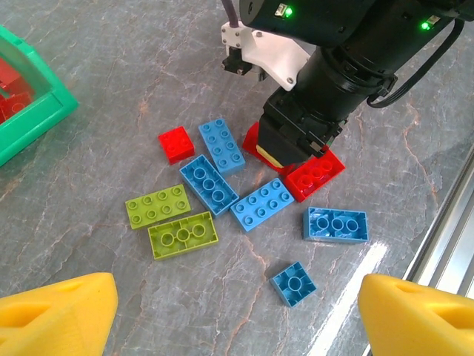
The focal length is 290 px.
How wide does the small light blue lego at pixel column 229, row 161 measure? 3.1 cm
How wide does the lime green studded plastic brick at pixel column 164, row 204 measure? 3.1 cm
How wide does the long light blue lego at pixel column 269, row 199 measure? 3.1 cm
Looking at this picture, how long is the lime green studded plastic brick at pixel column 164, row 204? 6.3 cm
